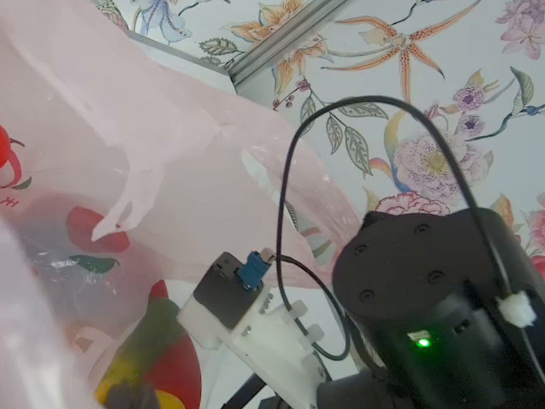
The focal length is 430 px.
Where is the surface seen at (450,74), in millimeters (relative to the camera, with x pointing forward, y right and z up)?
(808, 266, 200)

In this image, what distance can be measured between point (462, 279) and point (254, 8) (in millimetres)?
723

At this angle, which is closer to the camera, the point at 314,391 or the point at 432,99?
the point at 314,391

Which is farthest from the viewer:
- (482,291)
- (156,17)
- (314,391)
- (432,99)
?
(432,99)

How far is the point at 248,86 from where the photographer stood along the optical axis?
963 millimetres

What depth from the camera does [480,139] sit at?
0.794 meters

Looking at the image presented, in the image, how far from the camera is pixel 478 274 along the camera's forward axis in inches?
7.66

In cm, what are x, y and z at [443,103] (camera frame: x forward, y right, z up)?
(81.3, 25.6, 15.8)

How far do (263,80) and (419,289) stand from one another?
80.3 centimetres

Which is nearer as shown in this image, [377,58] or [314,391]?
[314,391]

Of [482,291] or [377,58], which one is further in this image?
[377,58]

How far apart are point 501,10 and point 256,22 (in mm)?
372

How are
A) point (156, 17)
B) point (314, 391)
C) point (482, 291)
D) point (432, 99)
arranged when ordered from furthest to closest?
1. point (432, 99)
2. point (156, 17)
3. point (314, 391)
4. point (482, 291)

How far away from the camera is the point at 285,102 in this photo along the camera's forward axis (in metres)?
0.926

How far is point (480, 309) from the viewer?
0.192m

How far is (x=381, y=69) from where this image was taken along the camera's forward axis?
2.790 feet

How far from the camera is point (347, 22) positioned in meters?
0.872

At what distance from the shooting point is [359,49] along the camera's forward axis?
0.865 metres

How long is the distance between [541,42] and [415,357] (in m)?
0.703

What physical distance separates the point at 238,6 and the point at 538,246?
1.851ft

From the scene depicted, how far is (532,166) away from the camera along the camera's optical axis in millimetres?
769

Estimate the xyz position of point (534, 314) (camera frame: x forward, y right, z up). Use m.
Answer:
(0.191, 0.085, -0.034)
